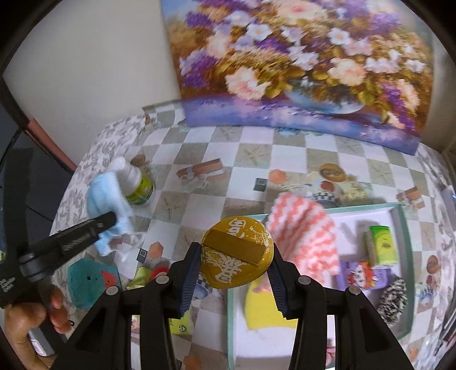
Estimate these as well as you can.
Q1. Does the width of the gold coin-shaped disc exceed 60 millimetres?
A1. no

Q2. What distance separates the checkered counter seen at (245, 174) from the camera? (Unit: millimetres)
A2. 308 millimetres

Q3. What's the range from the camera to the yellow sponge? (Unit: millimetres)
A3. 179 millimetres

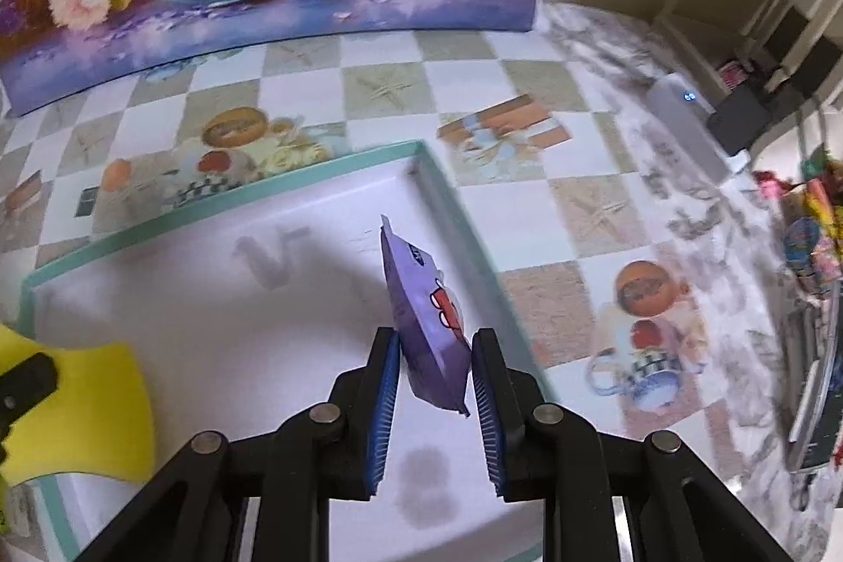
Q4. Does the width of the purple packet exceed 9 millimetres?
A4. yes

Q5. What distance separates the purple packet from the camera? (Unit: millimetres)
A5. 113 millimetres

